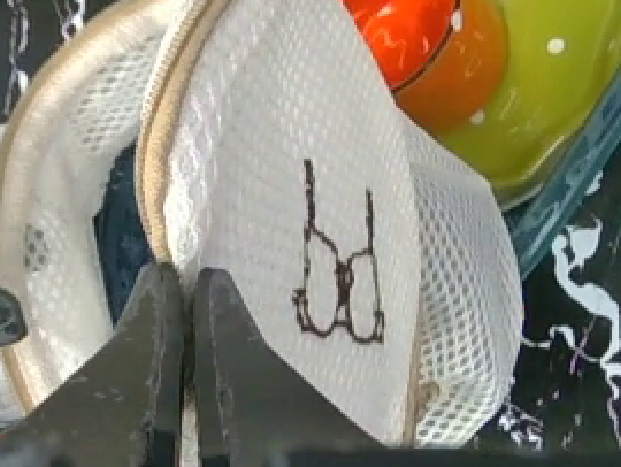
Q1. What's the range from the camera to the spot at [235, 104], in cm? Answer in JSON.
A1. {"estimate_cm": 16.1}

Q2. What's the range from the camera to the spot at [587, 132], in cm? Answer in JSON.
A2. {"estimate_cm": 36.5}

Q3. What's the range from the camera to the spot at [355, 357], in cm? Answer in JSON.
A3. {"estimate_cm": 20.3}

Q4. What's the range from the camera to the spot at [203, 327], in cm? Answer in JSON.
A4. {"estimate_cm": 11.4}

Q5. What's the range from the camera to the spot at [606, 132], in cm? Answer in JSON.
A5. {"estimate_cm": 36.1}

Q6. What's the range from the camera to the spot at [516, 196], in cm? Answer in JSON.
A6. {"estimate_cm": 43.4}

